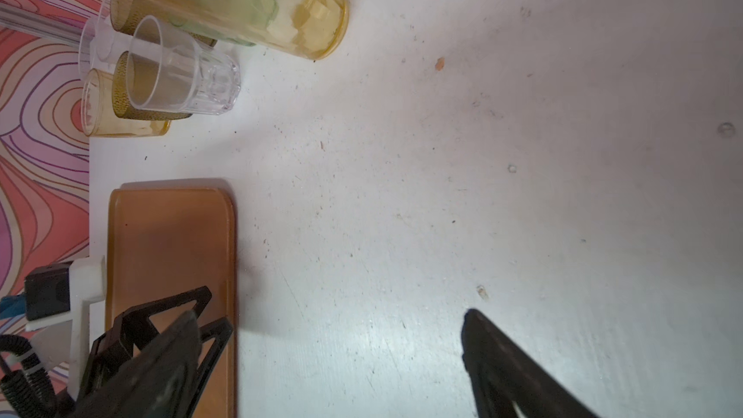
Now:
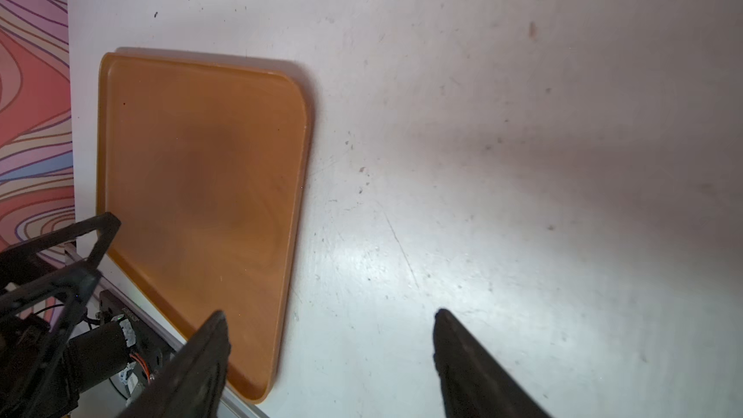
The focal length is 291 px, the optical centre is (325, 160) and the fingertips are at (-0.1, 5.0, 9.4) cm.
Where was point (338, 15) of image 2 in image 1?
[241, 147]
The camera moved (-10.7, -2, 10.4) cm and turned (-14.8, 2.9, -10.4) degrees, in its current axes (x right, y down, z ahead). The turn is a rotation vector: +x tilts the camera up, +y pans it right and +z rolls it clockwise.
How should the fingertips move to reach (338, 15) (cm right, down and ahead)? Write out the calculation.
Match in image 1: (241, 147)
Lens distortion: small
Without the rotation = (241, 147) rotated by (14.8, -2.9, 10.4) degrees = (231, 51)
Disparity in x = 231 - 338 = -107 px
Pixels from centre = 231 - 325 = -94 px
Depth = (focal length * move right - pixels from centre * move ahead) / disparity = (291 * (-10.7) - (-94) * 10.4) / (-107) = (-3113.7 - (-977.6)) / (-107) = -2136.1 / (-107) = 20.0 cm
Right of the camera: about 0.9 cm
Down from the camera: about -9.3 cm
From the fingertips = (right, down, depth) - fingertips = (0.9, -9.3, 20.0) - (-0.1, 5.0, 9.4) = (1.0, -14.3, 10.6) cm
If I closed now, would that point be between the fingertips? no
